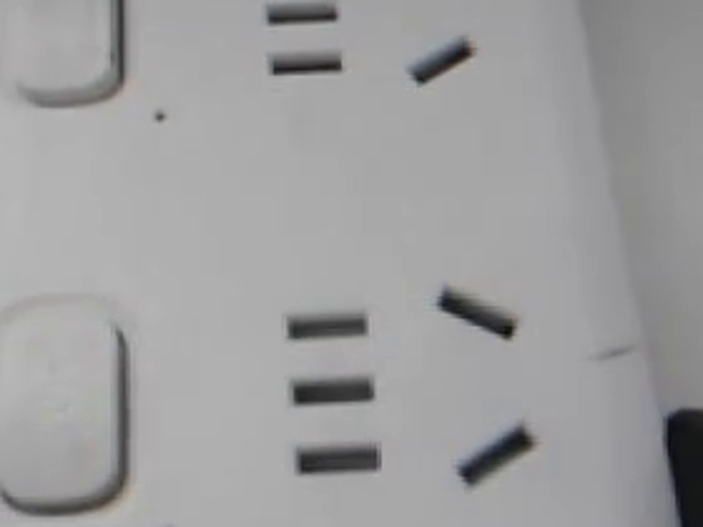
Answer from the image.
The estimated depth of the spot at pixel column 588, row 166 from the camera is 5 inches.
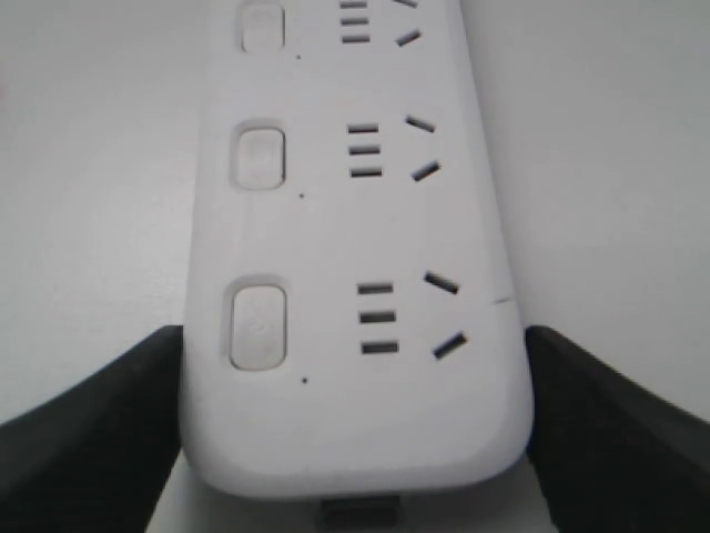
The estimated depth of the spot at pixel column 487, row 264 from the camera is 5 inches.
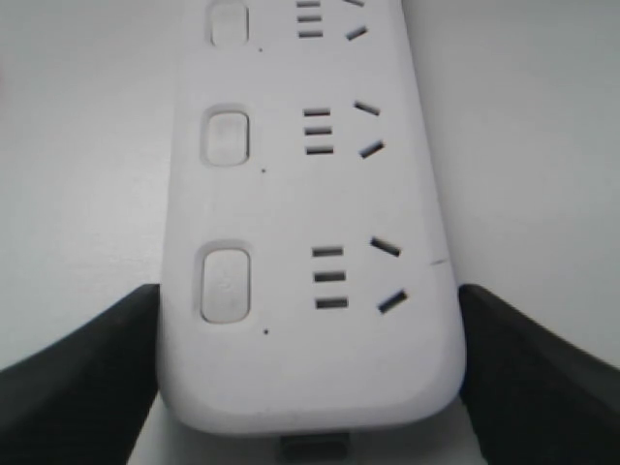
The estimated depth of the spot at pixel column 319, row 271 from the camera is 4 inches.
